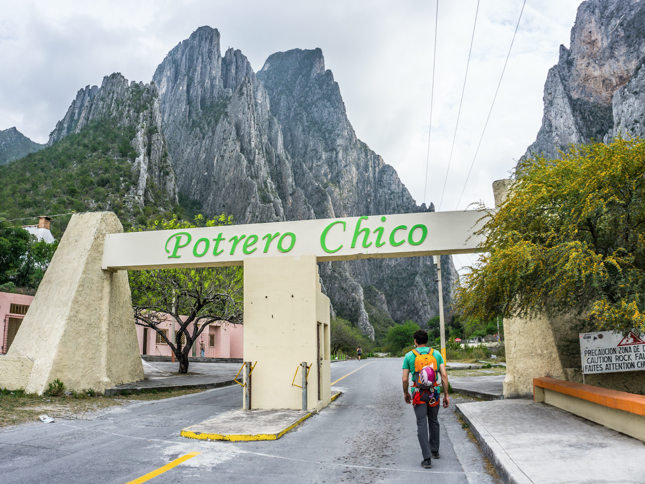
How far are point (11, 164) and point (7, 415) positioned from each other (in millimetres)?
55840

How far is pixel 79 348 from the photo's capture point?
1266cm

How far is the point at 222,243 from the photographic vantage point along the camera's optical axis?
12.3 meters

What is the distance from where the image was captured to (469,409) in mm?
9558

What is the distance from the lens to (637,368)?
333 inches

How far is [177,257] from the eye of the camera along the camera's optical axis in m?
12.6

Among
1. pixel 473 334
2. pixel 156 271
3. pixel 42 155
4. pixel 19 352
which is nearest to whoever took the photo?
pixel 19 352

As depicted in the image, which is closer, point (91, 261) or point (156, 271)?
point (91, 261)

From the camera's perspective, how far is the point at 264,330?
11.0m

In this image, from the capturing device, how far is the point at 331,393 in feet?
46.4

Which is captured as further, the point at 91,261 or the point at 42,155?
the point at 42,155

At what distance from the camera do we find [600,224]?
757cm

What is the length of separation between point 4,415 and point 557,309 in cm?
1132

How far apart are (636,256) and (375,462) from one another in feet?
18.7

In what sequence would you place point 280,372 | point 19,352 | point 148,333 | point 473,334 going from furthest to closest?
point 473,334 > point 148,333 > point 19,352 > point 280,372

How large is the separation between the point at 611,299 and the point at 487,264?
80.0 inches

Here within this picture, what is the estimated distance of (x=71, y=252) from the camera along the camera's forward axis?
45.3 ft

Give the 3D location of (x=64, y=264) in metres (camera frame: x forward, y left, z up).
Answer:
(13.67, 7.79, -0.69)

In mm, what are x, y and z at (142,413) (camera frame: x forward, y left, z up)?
(10193, 4043, -3835)

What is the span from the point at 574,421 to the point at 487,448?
259 cm

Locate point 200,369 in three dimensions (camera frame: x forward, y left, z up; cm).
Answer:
(2558, 686, -713)

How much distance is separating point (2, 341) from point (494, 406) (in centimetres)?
2443

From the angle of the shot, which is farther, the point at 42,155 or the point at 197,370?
the point at 42,155
